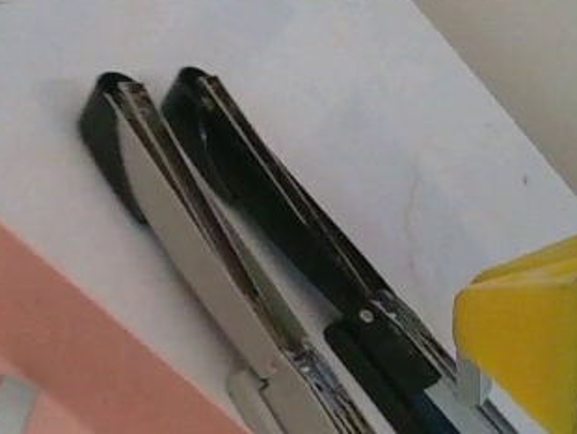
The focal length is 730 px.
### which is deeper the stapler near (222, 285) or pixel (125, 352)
stapler near (222, 285)

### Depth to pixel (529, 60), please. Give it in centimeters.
70.8

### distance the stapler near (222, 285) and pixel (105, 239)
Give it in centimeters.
5.2

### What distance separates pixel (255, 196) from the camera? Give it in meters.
0.340

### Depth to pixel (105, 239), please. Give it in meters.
0.288

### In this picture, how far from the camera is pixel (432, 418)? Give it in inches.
13.0

